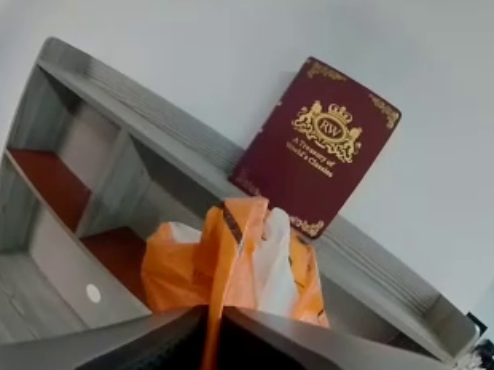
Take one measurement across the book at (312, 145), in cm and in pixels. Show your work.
True size ~ 15.4 cm
Edge pixels: (269, 117), (361, 178)
Size in pixels = sqrt((361 - 269)**2 + (178 - 117)**2) = 110 px
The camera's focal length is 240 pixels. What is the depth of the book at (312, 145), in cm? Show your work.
Distance = focal length * true size / size in pixels = 240 * 15.4 / 110 = 33.6 cm
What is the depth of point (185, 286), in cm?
12.1
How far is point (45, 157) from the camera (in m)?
0.512
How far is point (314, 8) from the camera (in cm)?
34.6
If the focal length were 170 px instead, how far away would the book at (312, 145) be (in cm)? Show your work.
Distance = focal length * true size / size in pixels = 170 * 15.4 / 110 = 23.8 cm
